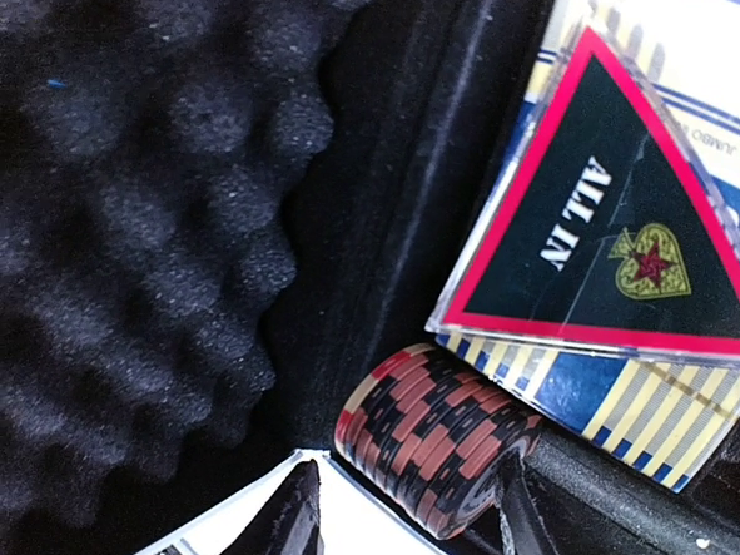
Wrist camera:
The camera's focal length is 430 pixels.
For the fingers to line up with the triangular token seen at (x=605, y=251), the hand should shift 3 centimeters right.
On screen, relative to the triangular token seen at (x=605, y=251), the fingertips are lower.
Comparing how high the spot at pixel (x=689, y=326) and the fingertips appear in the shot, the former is higher.
